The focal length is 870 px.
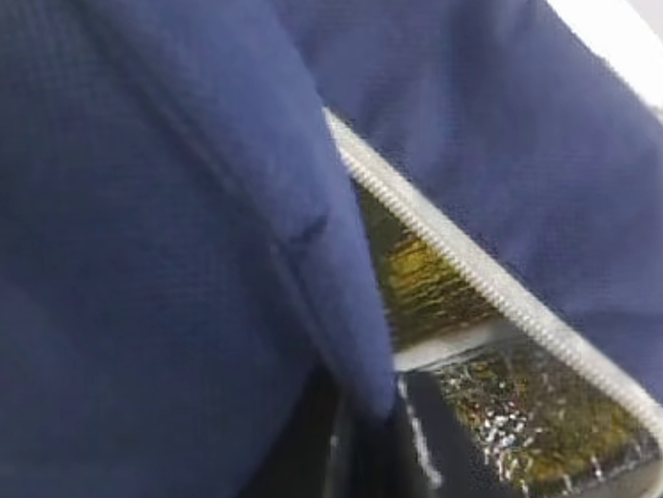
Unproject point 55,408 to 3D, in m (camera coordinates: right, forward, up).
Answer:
(-0.037, 0.119, -0.021)

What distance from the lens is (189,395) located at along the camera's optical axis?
0.118 metres

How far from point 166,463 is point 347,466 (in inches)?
1.37

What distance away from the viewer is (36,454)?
0.122 m

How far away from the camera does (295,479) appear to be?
0.094 metres

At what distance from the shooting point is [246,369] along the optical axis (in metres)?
0.115

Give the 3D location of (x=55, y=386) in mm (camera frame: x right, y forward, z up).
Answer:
(-36, 118, -18)

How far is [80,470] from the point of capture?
0.406ft

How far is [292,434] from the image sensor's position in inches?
4.14

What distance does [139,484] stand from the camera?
0.410 ft

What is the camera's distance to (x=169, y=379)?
11.7 cm

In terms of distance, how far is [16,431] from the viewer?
12.0 cm

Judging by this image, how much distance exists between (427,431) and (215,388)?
30 mm

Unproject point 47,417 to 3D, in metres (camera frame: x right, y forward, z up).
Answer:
(-0.038, 0.120, -0.022)
